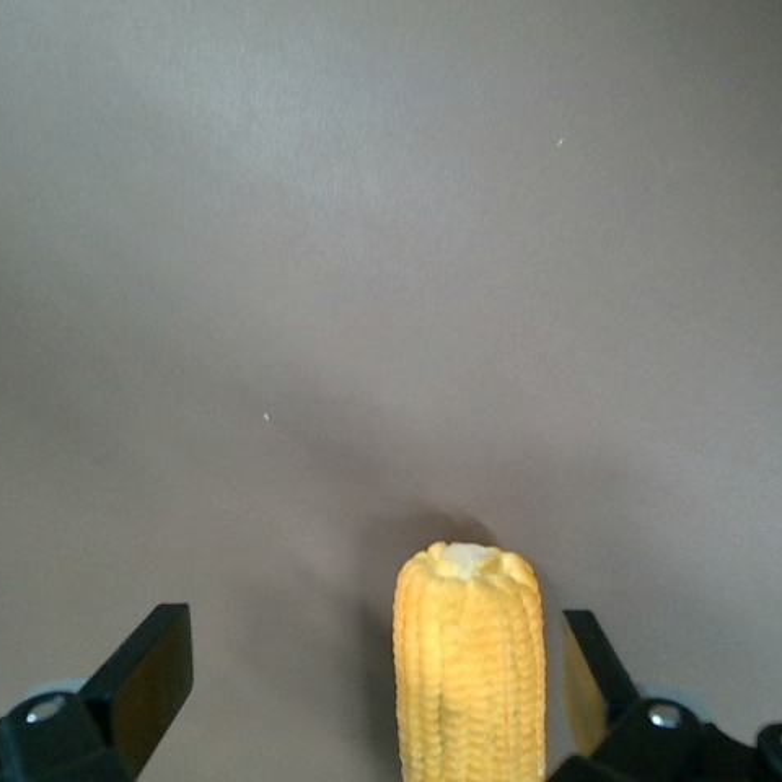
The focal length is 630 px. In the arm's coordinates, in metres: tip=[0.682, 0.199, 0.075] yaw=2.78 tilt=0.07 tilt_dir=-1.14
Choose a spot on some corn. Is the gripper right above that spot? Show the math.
Corn: pixel (468, 601)
Where the gripper would land: (402, 536)
Offset right in the picture ≈ 0.023 m
Offset up in the picture ≈ -0.010 m
Picture right, in the arm's axes = (cos(yaw), sin(yaw)) = (cos(2.78), sin(2.78)) = (-0.935, 0.354)
Picture up, in the arm's axes = (-sin(yaw), cos(yaw)) = (-0.354, -0.935)
Move = offset right · picture right + offset up · picture up = 0.023 · (-0.935, 0.354) + (-0.010) · (-0.354, -0.935) = (-0.018, 0.017) m
New position = tip + move = (0.682, 0.199) + (-0.018, 0.017) = (0.664, 0.216) m
Distance to move = √((-0.018)² + 0.017²) = 0.025 m
Lined up (within 0.02 m)? 0.025 ≥ 0.02, so no
